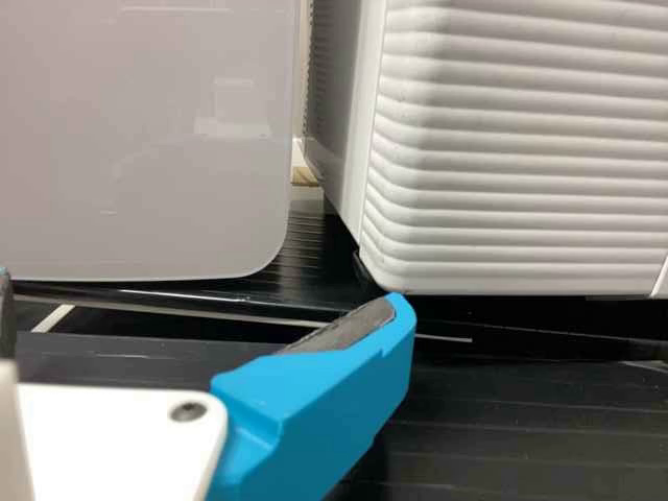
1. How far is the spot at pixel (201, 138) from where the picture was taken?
0.244 metres
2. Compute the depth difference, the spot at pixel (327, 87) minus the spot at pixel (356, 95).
0.085 metres
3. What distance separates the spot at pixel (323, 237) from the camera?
0.396 metres
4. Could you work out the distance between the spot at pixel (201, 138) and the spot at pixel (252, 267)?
0.081 metres
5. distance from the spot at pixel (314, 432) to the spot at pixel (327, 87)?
0.315 metres
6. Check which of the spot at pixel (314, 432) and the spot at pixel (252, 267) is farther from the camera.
the spot at pixel (252, 267)
